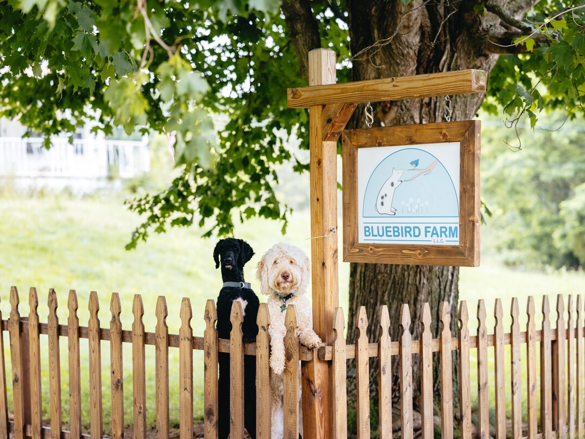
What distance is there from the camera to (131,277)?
15.3m

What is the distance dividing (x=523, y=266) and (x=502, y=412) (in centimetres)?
1979

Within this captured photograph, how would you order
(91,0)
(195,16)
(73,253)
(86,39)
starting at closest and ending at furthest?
(86,39)
(91,0)
(195,16)
(73,253)

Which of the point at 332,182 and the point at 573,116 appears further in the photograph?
the point at 573,116

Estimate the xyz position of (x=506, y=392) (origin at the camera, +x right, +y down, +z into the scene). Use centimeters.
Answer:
(269, 217, 825)

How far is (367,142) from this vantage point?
3755 millimetres

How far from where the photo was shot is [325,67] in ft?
12.8

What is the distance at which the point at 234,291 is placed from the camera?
13.5 feet

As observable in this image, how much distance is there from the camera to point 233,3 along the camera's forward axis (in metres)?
2.10

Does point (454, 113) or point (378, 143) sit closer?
point (378, 143)

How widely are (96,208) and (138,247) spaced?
2400 millimetres

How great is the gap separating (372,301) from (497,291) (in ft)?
39.6

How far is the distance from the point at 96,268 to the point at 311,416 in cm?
1248

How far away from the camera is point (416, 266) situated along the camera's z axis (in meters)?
5.57

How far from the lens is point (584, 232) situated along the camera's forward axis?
852 inches

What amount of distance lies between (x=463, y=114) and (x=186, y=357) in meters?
3.05

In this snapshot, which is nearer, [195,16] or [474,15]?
[474,15]

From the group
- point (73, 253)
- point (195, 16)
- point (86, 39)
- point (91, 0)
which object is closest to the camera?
point (86, 39)

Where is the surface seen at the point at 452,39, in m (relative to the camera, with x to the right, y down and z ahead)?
(1.26, -1.42, 5.18)

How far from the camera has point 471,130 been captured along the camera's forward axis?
3436 mm

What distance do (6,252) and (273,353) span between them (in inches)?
527

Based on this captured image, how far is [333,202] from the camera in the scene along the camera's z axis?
3.91 metres

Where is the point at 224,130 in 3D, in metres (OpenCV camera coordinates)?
(-0.80, -1.05, 7.70)
